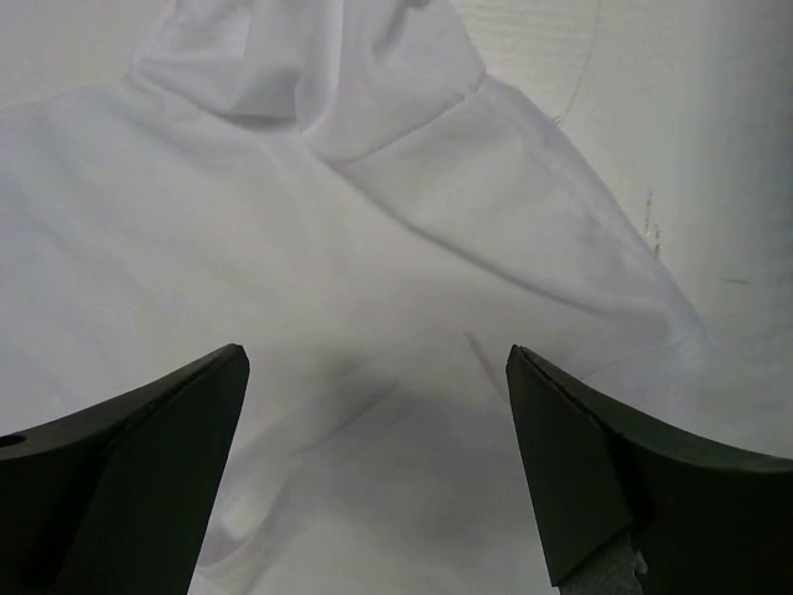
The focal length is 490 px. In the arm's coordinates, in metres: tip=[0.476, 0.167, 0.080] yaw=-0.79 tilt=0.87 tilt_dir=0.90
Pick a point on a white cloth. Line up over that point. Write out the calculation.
White cloth: pixel (310, 185)
Going straight down, the gripper lands at: (402, 338)
Error right in the picture ≈ -0.041 m
Error up in the picture ≈ 0.067 m
Picture right, in the arm's axes = (cos(yaw), sin(yaw)) = (cos(-0.79), sin(-0.79)) = (0.704, -0.710)
Picture up, in the arm's axes = (-sin(yaw), cos(yaw)) = (0.710, 0.704)
Move = error right × picture right + error up × picture up = -0.041 × (0.704, -0.710) + 0.067 × (0.710, 0.704) = (0.019, 0.076) m
Goal = tip + move = (0.476, 0.167) + (0.019, 0.076) = (0.495, 0.243) m
Length of the move = √(0.019² + 0.076²) = 0.078 m
Lined up before the move (within 0.02 m)? 0.078 ≥ 0.02, so no
